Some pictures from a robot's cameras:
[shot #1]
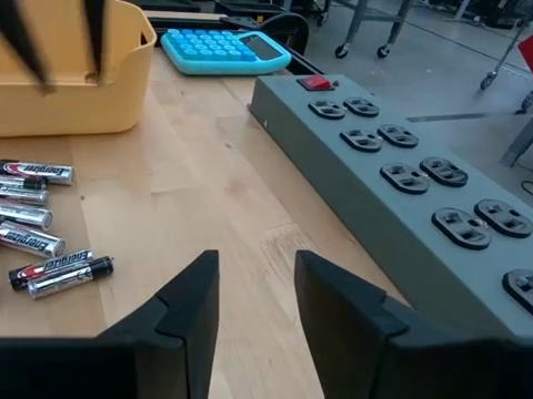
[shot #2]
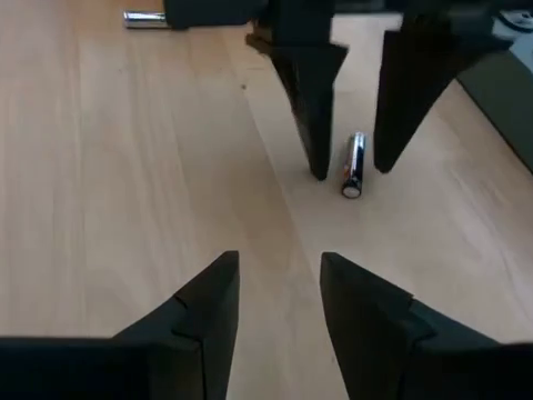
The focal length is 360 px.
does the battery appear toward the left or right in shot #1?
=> left
